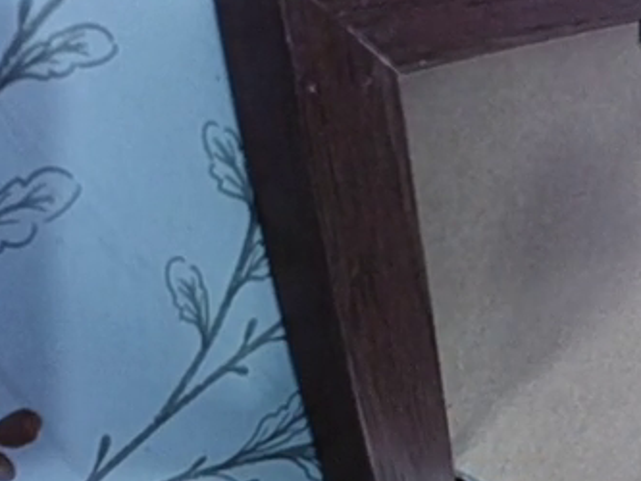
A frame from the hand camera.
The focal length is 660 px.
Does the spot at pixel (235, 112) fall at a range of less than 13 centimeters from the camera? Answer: yes
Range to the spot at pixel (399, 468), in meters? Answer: about 0.090 meters
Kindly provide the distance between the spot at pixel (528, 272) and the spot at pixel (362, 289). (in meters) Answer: about 0.043 meters
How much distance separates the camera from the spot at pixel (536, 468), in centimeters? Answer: about 12.5 centimeters
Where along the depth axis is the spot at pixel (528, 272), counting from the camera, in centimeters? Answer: about 11.0 centimeters
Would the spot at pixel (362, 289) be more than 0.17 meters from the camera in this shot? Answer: no
